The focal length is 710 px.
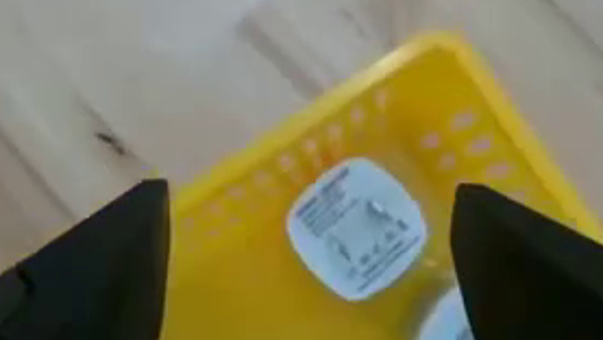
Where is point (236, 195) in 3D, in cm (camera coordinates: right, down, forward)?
(-1.7, 0.6, 17.8)

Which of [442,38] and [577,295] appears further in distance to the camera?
[442,38]

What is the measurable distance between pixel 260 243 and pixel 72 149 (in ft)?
0.214

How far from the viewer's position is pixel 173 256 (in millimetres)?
210

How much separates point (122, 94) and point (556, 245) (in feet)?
0.526

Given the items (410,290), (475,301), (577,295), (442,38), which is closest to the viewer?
(577,295)

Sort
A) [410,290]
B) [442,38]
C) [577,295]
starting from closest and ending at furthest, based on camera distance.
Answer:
[577,295] → [442,38] → [410,290]

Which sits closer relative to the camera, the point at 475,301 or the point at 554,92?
the point at 475,301

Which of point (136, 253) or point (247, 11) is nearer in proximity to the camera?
point (136, 253)

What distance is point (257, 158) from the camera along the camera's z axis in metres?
0.159

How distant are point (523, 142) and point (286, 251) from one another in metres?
0.081

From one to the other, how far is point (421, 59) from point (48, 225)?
0.126 metres

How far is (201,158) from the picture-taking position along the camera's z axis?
0.216 metres

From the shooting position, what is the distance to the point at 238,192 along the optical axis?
0.579 feet

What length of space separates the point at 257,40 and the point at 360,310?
8.6cm

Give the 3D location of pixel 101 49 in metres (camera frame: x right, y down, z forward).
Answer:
(-0.064, -0.038, 0.219)

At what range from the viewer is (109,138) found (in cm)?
21.7

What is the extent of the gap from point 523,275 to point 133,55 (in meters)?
0.161

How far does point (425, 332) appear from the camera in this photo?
6.88 inches

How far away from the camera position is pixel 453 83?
0.166 meters

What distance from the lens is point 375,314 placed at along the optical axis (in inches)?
8.32

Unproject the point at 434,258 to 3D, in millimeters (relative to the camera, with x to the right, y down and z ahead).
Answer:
(38, 25, 211)

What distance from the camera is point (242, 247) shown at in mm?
213
